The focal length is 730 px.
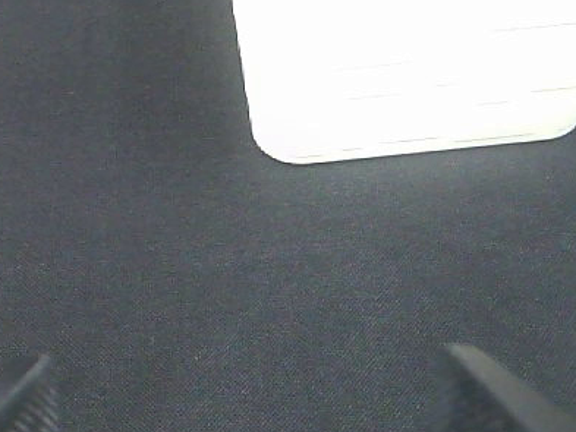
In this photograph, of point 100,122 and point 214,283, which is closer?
point 214,283

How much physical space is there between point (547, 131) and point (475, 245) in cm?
9.3

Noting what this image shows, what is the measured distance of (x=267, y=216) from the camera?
1.480ft

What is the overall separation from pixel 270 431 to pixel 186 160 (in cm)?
19.3

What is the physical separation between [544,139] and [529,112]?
0.04m

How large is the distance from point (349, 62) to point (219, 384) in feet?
0.61

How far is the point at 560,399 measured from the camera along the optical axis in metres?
0.38

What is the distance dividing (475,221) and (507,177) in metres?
0.04

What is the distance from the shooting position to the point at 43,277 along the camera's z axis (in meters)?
0.42

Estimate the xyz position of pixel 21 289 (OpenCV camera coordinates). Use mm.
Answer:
(-154, 42, 415)

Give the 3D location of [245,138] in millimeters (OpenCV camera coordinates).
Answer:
(-29, -52, 493)

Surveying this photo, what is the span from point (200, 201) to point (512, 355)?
0.20 m

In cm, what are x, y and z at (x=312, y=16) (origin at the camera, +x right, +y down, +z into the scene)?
(1.2, -10.0, 36.9)

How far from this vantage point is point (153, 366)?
0.39 metres

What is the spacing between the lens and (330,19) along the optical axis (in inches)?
14.62

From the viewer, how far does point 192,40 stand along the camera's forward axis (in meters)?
0.56

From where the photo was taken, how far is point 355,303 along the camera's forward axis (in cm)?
41.2

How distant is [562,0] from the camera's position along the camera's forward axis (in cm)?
37.7

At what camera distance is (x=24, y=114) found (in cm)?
50.6

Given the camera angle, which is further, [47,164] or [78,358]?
[47,164]
